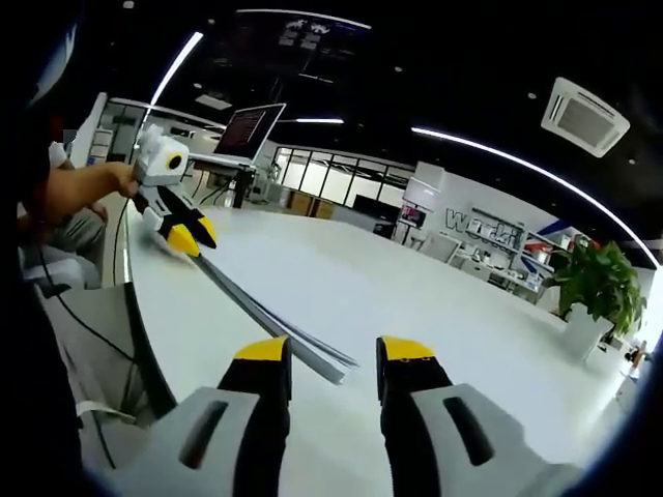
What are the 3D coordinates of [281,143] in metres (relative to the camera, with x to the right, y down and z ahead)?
(-1.409, -2.827, 5.479)

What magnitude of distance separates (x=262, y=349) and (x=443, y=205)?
5512 millimetres

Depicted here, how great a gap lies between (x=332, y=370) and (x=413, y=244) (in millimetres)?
3017

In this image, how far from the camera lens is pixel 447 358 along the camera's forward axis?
8.17 inches

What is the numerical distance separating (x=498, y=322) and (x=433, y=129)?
3760 millimetres

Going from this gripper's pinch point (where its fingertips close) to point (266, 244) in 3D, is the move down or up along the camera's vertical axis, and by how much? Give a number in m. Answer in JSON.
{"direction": "up", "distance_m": 0.056}

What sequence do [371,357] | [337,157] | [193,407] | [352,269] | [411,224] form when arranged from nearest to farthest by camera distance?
1. [193,407]
2. [371,357]
3. [352,269]
4. [411,224]
5. [337,157]

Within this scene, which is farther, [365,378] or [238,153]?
[238,153]

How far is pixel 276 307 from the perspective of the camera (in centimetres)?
20.2

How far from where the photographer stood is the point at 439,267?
85.9cm

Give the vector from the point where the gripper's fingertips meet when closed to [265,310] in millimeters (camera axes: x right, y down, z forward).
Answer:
(-72, 4, 59)

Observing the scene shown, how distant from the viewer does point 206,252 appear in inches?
9.97

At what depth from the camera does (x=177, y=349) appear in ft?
0.38

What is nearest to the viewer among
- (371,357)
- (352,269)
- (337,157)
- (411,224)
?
(371,357)

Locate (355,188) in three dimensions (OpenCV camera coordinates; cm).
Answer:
(62.4, -148.2, 559.5)

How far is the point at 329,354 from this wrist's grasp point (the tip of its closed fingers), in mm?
41

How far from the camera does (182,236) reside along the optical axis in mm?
221

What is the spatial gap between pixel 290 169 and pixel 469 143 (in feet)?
14.53

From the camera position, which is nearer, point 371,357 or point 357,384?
point 357,384

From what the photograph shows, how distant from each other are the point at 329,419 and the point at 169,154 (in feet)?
1.10

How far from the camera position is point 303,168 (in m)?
5.58

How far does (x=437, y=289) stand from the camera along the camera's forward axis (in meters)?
0.50

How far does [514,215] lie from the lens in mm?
3714

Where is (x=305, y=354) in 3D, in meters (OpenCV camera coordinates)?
(-0.022, 0.089, 0.161)

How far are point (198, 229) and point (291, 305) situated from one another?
0.17 metres

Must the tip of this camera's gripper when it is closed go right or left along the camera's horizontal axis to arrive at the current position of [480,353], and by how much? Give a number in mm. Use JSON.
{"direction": "right", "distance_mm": 199}

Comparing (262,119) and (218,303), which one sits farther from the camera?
(262,119)
